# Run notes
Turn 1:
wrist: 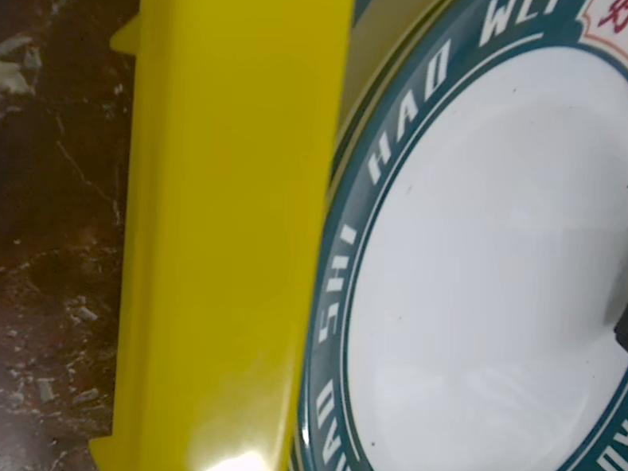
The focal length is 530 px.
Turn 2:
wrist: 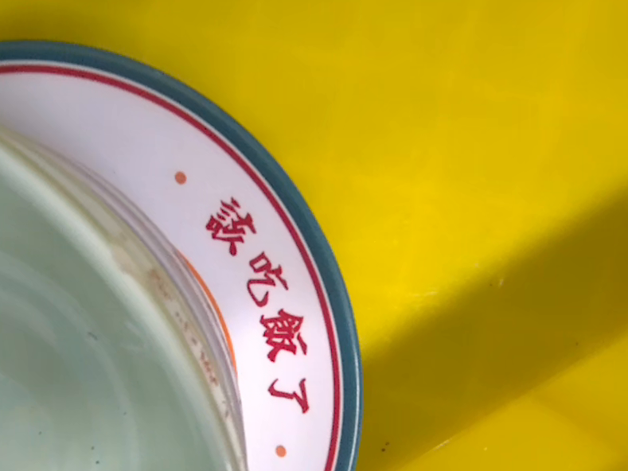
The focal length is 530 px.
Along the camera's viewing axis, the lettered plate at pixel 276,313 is 6.7 inches out.
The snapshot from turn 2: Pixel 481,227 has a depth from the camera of 8.4 inches.
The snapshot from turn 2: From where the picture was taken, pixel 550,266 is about 8.6 inches away.
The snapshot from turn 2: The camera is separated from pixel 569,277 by 8.6 inches.
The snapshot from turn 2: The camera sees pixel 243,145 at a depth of 6.3 inches.
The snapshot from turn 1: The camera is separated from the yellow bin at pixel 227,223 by 2.4 inches.
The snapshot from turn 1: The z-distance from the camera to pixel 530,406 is 8.4 inches.
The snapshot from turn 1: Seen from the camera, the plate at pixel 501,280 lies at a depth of 7.6 inches.
